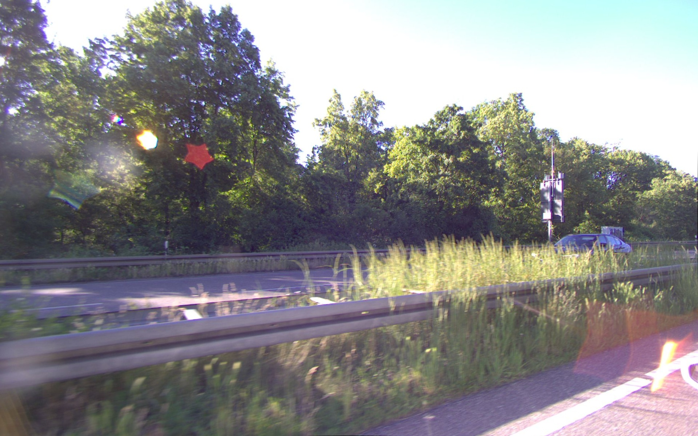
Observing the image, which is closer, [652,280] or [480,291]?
[480,291]

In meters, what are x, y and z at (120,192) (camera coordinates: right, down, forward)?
(-18.49, -2.16, 28.63)

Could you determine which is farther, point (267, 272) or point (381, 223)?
point (381, 223)

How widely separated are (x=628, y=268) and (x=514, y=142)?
26.6 metres

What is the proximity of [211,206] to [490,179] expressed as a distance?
17.4 meters

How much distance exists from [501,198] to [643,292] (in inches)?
1099

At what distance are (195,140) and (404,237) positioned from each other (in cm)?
1199

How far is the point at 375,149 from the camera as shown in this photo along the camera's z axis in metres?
48.7

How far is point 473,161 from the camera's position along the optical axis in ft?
82.2

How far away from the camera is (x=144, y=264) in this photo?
13235 millimetres

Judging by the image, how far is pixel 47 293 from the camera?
8.96 metres

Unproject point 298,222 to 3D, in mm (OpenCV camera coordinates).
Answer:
(-2852, 119, 19149)

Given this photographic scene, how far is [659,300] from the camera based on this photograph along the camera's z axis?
6.35 meters

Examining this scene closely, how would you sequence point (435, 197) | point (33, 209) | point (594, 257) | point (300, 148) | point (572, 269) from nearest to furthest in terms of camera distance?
point (572, 269)
point (594, 257)
point (33, 209)
point (435, 197)
point (300, 148)

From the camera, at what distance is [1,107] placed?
17.5m

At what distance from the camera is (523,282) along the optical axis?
16.6ft

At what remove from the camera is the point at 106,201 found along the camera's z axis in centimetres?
2742

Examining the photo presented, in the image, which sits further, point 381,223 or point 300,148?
point 300,148

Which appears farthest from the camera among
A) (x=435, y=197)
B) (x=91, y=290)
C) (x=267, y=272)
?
(x=435, y=197)

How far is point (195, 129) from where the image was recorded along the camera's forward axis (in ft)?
50.3

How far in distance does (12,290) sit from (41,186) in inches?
311

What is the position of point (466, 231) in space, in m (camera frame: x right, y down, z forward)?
(7.85, 0.70, 24.54)

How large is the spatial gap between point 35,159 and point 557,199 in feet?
121
